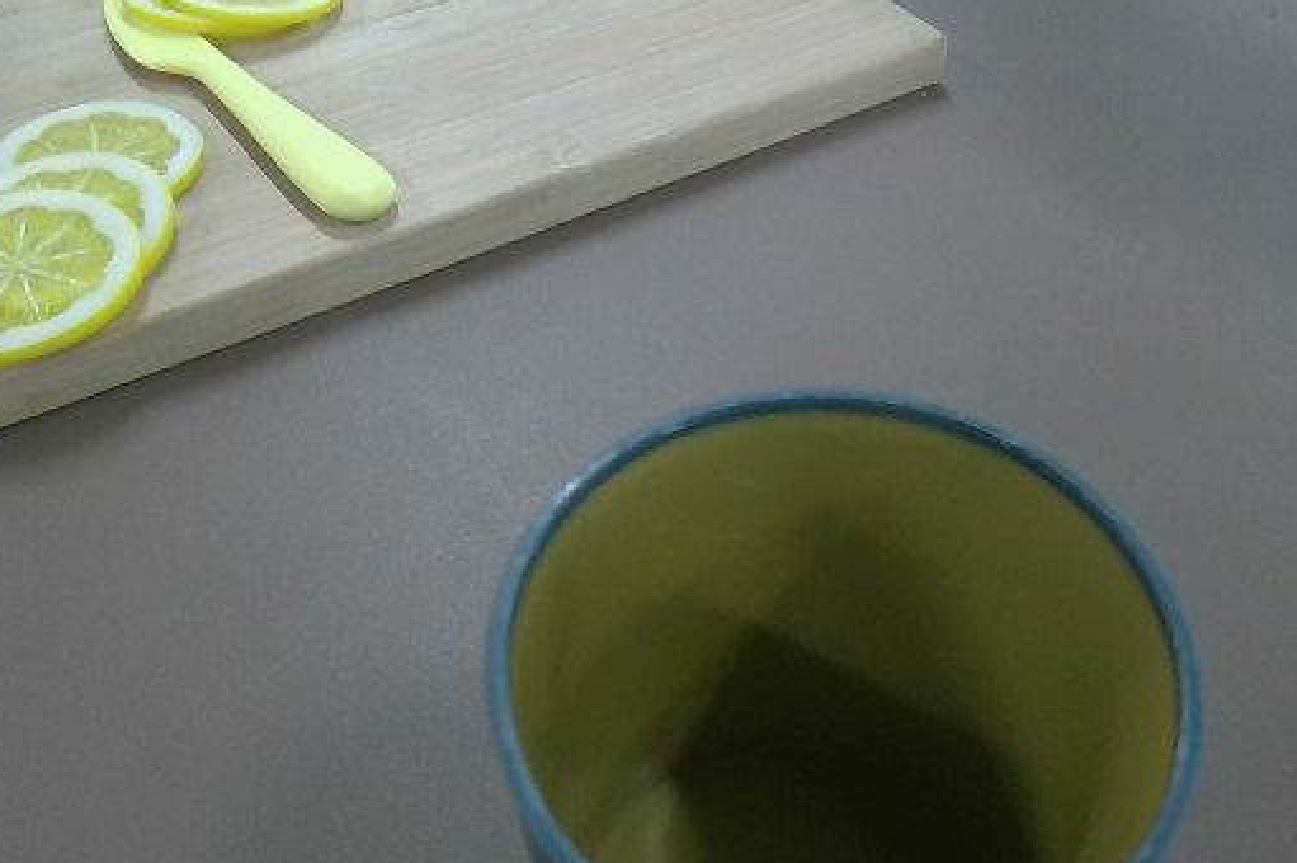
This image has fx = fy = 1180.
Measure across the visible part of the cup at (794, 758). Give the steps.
Physical size ~ 8.3 cm
Edge pixels: (526, 832), (1192, 649)
Apparent size = sqrt((1192 - 526)**2 + (832 - 649)**2) = 691 px
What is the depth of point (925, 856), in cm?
20.7
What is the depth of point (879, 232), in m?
0.34
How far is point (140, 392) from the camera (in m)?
0.29
